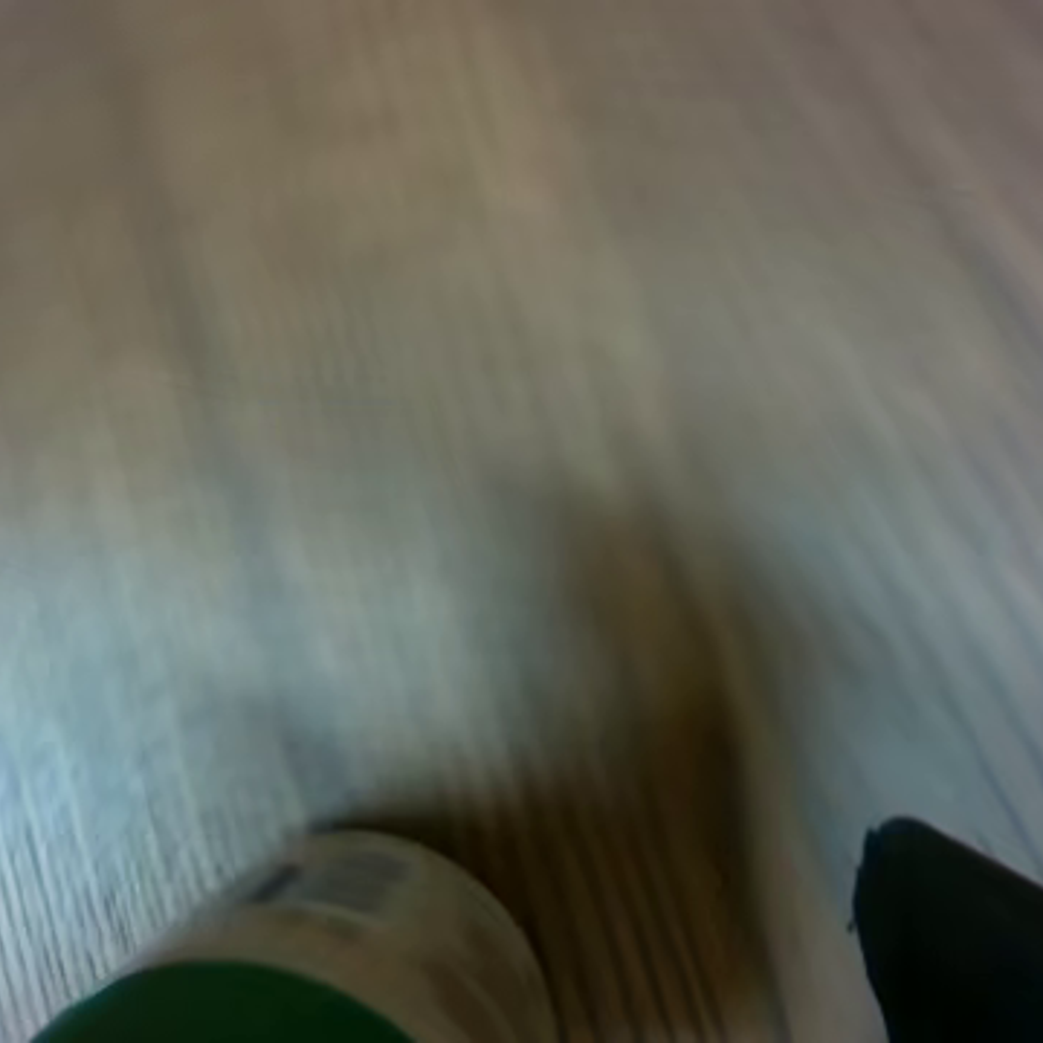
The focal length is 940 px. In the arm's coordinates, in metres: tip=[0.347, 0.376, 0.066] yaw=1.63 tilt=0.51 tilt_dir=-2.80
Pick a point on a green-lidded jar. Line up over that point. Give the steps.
Green-lidded jar: pixel (357, 914)
Where the gripper would land: (475, 742)
Error right in the picture ≈ -0.011 m
Error up in the picture ≈ -0.016 m
Picture right, in the arm's axes = (cos(yaw), sin(yaw)) = (cos(1.63), sin(1.63)) = (-0.059, 0.998)
Picture up, in the arm's axes = (-sin(yaw), cos(yaw)) = (-0.998, -0.059)
Move = error right · picture right + error up · picture up = -0.011 · (-0.059, 0.998) + (-0.016) · (-0.998, -0.059) = (0.017, -0.010) m
New position = tip + move = (0.347, 0.376) + (0.017, -0.010) = (0.364, 0.366) m
Distance to move = √(0.017² + (-0.010)²) = 0.01972 m
Lined up already (within 0.02 m)? 0.01972 < 0.02, so yes
